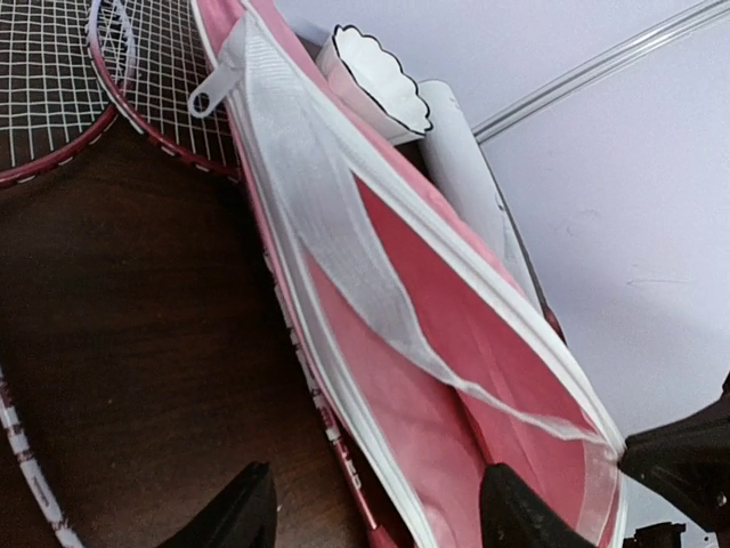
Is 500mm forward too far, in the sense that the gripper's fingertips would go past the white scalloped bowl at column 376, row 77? Yes
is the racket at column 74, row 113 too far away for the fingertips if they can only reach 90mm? Yes
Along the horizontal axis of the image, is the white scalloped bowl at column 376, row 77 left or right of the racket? Right
